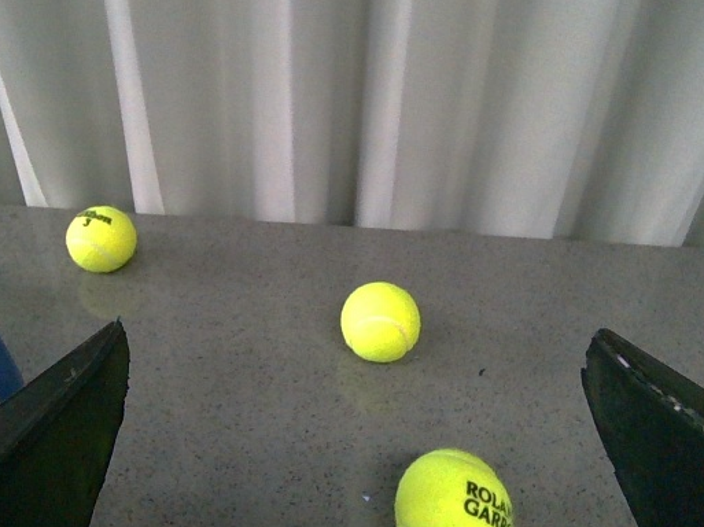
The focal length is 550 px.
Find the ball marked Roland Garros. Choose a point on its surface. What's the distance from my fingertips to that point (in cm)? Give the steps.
Where the fingertips would meet: at (345, 340), depth ≈ 10.0 cm
Ball marked Roland Garros: at (456, 500), depth ≈ 29.5 cm
Forward = object depth - fingertip depth = 29.5 - 10.0 = 19.5 cm
Right of the fingertips ≈ 7.6 cm
Down from the fingertips ≈ 13.1 cm
Straight-line distance = √(forward² + right² + down²) = √(19.5² + 7.6² + 13.1²) = 24.7 cm
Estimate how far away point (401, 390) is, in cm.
44.9
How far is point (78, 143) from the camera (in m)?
0.684
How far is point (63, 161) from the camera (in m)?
0.686
